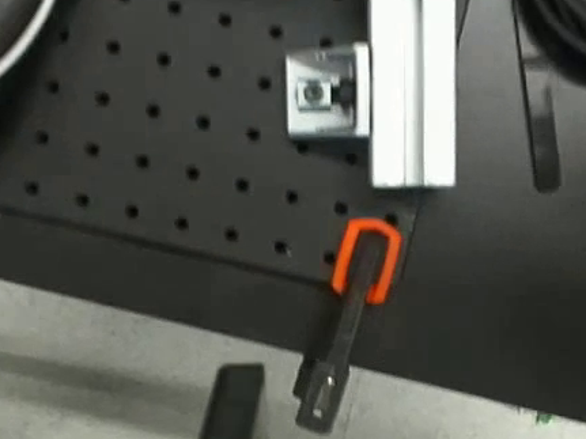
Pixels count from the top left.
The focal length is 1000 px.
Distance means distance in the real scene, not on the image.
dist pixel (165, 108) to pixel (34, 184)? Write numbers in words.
Eight centimetres
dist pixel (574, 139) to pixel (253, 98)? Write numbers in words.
Sixteen centimetres
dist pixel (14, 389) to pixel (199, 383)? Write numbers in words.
Twenty-four centimetres
